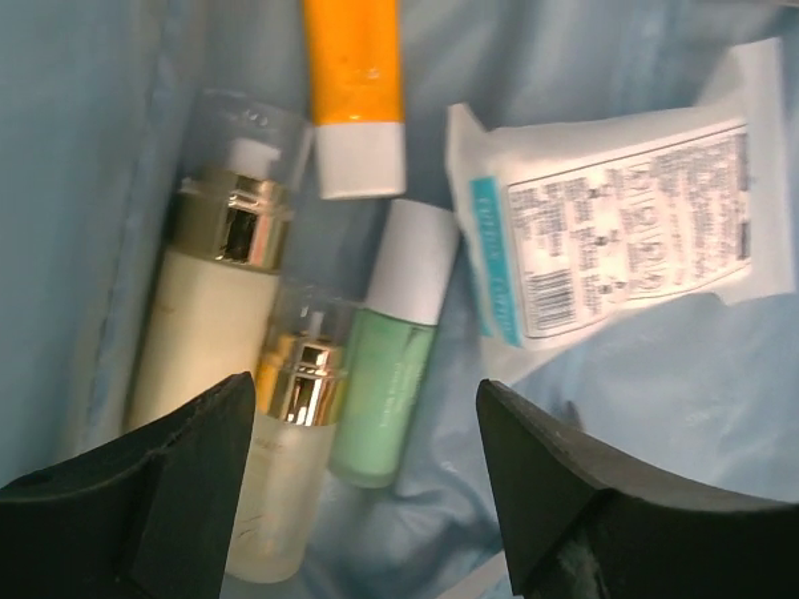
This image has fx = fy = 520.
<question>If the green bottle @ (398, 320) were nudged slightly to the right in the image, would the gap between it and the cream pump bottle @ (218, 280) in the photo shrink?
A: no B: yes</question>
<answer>A</answer>
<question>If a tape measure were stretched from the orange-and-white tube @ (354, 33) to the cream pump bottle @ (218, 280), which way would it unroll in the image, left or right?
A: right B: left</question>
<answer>B</answer>
